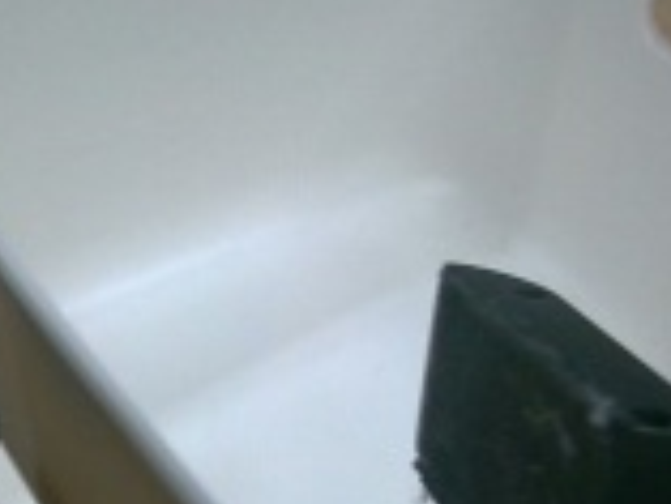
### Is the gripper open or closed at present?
This cannot be determined from the view.

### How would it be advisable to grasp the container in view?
Gently, by its rim.

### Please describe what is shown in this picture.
The picture is a blurry close view of the smooth white interior of a container, with a dark, worn gripper part at the lower right.

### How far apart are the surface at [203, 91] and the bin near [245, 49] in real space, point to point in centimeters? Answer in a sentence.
The Euclidean distance from the surface at [203, 91] to the bin near [245, 49] measures 1.8 cm.

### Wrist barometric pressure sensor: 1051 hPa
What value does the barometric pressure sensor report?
The barometric pressure sensor reports 1051 hPa.

